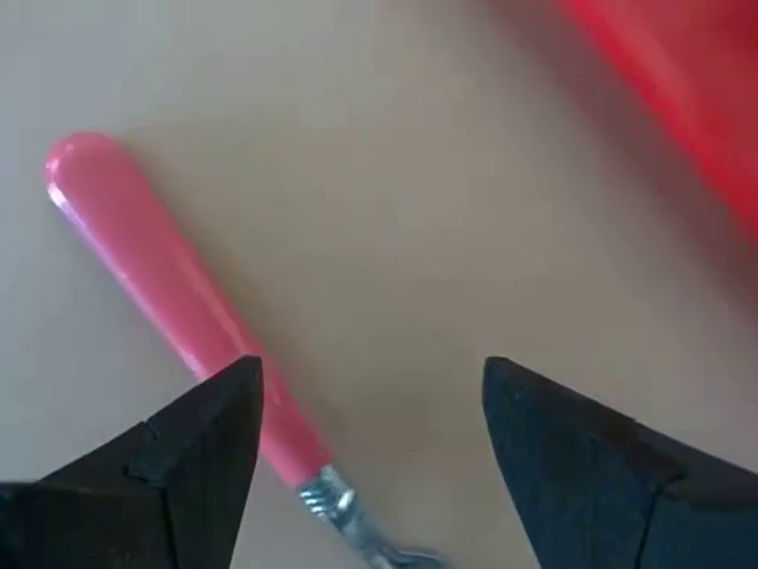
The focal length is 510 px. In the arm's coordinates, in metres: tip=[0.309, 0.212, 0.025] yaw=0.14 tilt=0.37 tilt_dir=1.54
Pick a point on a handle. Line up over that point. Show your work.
Handle: at (277, 427)
Going straight down, the gripper lands at: (361, 363)
Error right in the image: about -0.022 m
Error up in the image: about -0.015 m
Image right, in the arm's axes = (cos(yaw), sin(yaw)) = (cos(0.14), sin(0.14)) = (0.990, 0.140)
Image up, in the arm's axes = (-sin(yaw), cos(yaw)) = (-0.140, 0.990)
Move = error right * image right + error up * image up = -0.022 * (0.990, 0.140) + (-0.015) * (-0.140, 0.990) = (-0.020, -0.018) m
New position = tip + move = (0.309, 0.212) + (-0.020, -0.018) = (0.289, 0.194) m
Length of the move = sqrt((-0.020)^2 + (-0.018)^2) = 0.027 m
Lined up already (within 0.02 m)? 0.027 >= 0.02, so no
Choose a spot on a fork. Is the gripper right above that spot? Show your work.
Fork: at (157, 301)
Going straight down, the gripper lands at: (361, 363)
Error right in the image: about -0.051 m
Error up in the image: about 0.016 m
Image right, in the arm's axes = (cos(yaw), sin(yaw)) = (cos(0.14), sin(0.14)) = (0.990, 0.140)
Image up, in the arm's axes = (-sin(yaw), cos(yaw)) = (-0.140, 0.990)
Move = error right * image right + error up * image up = -0.051 * (0.990, 0.140) + 0.016 * (-0.140, 0.990) = (-0.053, 0.009) m
New position = tip + move = (0.309, 0.212) + (-0.053, 0.009) = (0.256, 0.221) m
Length of the move = sqrt((-0.053)^2 + 0.009^2) = 0.054 m
Lined up (within 0.02 m)? 0.054 >= 0.02, so no
